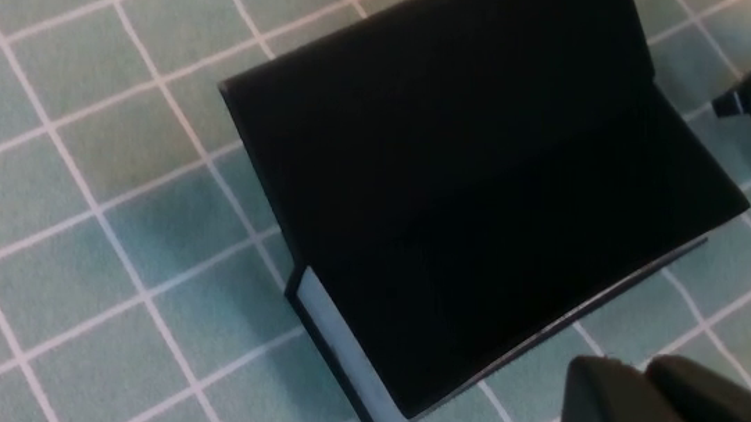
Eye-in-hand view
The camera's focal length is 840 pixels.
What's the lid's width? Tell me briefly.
Best guess: 6.7 cm.

